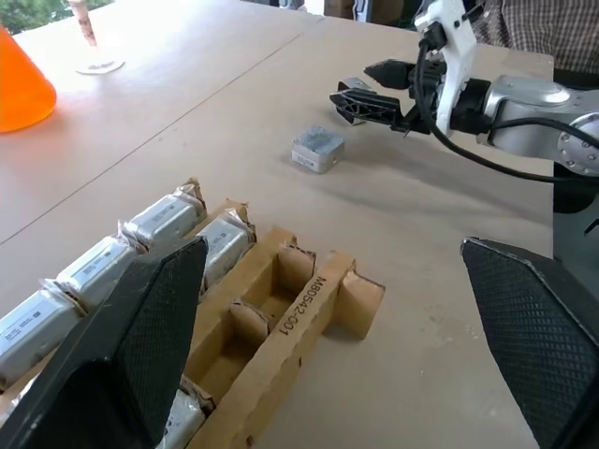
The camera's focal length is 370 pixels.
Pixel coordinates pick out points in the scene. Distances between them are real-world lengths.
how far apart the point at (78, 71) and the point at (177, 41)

0.155 m

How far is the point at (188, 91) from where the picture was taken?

0.455 m

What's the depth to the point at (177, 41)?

0.568 m

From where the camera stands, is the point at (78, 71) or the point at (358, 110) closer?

The point at (358, 110)

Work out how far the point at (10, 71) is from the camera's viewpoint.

0.368 m

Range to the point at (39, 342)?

0.181 m

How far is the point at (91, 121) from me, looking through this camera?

0.407 m

